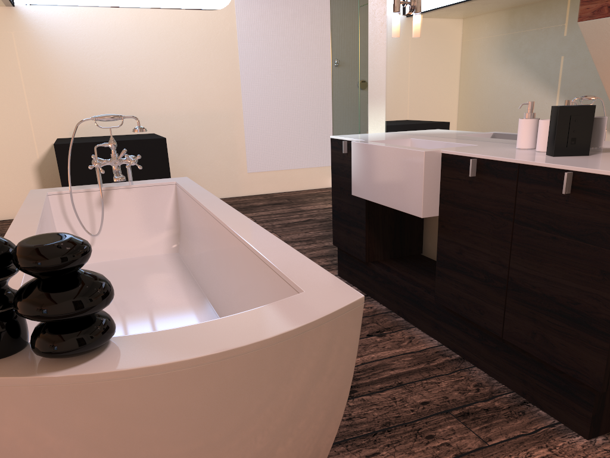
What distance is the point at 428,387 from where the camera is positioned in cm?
201

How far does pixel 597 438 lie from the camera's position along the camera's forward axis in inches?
66.6

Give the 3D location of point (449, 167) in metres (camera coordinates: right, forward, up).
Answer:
(0.56, 2.05, 0.32)

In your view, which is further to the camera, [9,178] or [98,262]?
[9,178]

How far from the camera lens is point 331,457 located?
1.65 m

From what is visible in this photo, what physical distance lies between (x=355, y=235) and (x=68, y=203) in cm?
149

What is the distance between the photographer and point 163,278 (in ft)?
7.89

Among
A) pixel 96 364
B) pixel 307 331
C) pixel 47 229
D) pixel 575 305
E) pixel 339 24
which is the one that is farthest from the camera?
pixel 339 24

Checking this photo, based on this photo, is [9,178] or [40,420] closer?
[40,420]

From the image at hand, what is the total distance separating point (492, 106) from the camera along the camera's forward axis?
229 centimetres

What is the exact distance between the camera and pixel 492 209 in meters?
1.86

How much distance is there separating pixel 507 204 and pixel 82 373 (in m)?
1.45

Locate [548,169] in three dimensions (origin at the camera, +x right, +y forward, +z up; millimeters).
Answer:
(740, 1605, 246)

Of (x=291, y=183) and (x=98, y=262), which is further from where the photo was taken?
(x=291, y=183)

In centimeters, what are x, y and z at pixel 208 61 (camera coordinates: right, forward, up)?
(-101, 552, 197)

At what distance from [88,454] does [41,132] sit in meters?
4.90

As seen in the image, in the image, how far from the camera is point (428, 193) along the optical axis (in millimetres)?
2108

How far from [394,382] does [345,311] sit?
3.50 feet

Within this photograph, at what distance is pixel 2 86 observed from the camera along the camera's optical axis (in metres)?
4.87

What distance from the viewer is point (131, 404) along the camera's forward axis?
894 millimetres

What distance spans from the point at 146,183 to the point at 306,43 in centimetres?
374

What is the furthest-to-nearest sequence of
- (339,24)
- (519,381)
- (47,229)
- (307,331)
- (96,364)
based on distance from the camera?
(339,24) → (47,229) → (519,381) → (307,331) → (96,364)

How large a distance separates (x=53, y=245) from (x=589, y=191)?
137cm
